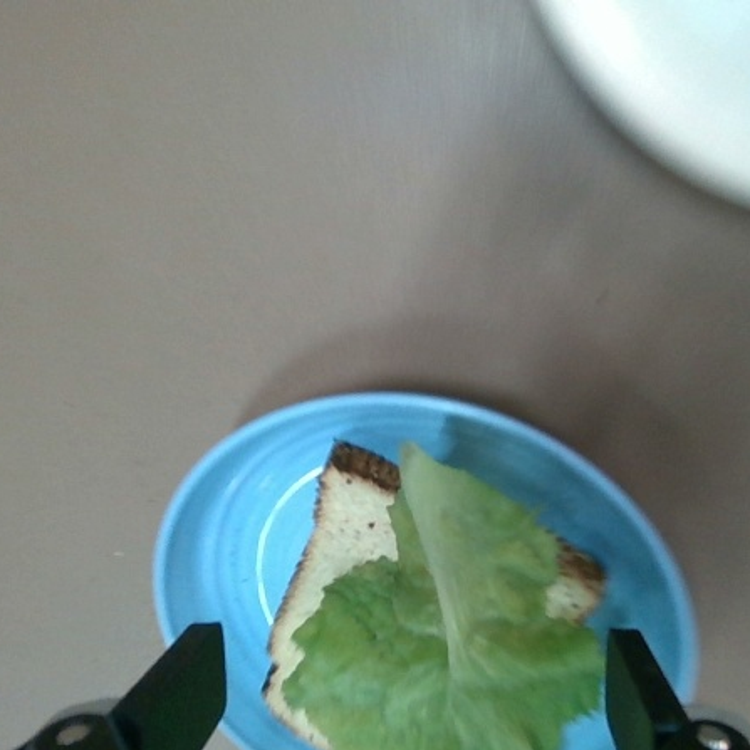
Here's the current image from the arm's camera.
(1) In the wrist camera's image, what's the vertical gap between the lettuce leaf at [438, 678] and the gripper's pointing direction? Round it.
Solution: It's 4 cm down.
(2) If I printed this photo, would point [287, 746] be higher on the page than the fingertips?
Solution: No.
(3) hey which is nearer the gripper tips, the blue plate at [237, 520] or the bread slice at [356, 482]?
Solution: It's the bread slice that's closer.
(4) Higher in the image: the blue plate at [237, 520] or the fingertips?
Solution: In the image, the blue plate at [237, 520] appears higher than the fingertips.
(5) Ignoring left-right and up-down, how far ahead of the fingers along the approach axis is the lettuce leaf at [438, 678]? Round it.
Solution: About 6 cm, forward only.
